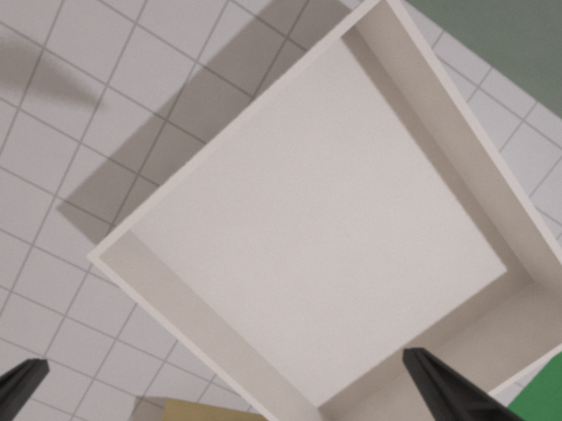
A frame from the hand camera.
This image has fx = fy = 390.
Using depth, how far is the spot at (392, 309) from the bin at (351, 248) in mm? 73
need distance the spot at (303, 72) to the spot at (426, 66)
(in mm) 90
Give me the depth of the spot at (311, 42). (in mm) 295
